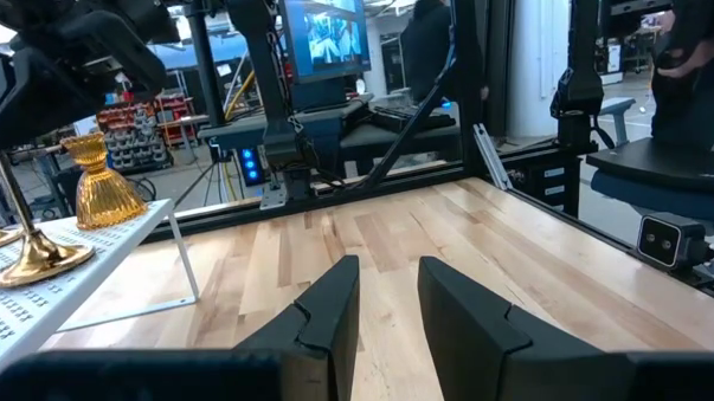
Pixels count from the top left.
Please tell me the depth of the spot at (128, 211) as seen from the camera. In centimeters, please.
41.9 cm, roughly.
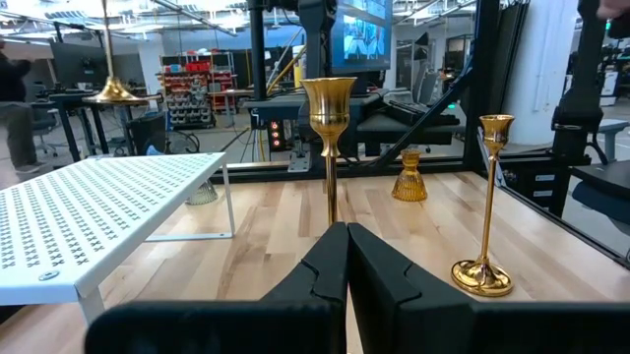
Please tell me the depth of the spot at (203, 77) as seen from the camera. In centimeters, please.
392.4 cm, roughly.
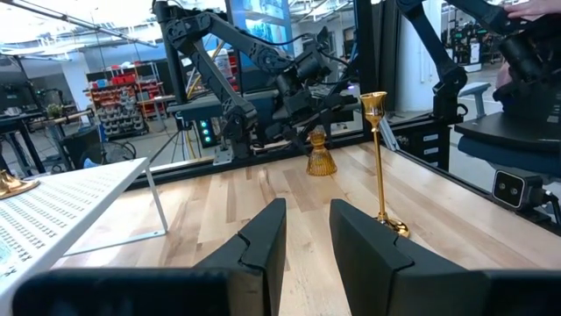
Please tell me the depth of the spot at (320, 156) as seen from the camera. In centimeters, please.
67.0 cm, roughly.
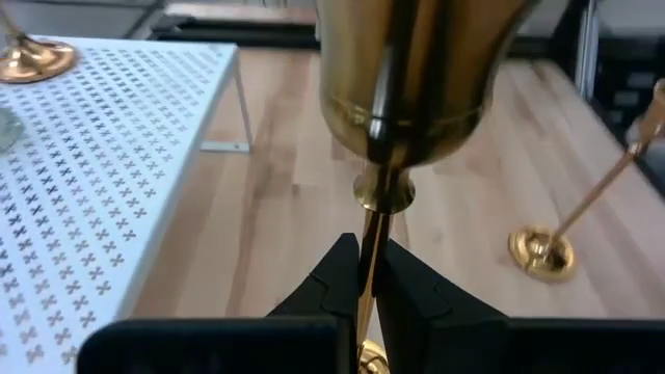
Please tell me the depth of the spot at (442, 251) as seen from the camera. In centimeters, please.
35.9 cm, roughly.
